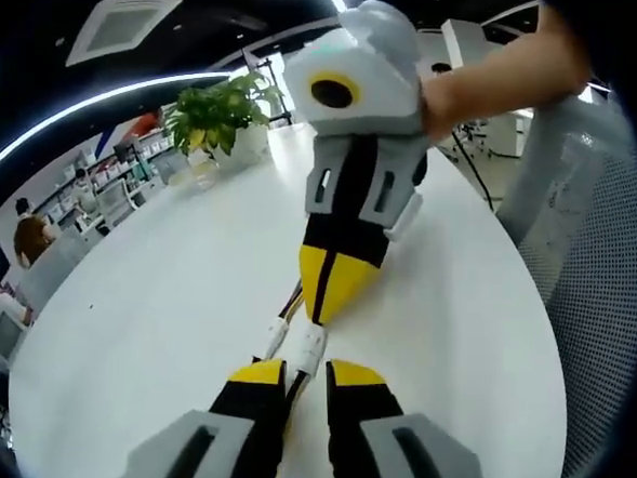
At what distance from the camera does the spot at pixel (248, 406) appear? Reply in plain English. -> 0.058 metres.
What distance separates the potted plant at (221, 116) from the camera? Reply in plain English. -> The potted plant at (221, 116) sits about 0.528 metres away.
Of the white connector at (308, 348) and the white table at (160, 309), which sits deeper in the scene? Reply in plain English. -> That's the white table.
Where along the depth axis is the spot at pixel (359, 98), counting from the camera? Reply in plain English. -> 0.105 metres or so.
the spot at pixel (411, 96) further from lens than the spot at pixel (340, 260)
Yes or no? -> No
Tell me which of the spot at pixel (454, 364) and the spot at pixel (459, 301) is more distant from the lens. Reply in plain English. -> The farther one is the spot at pixel (459, 301).
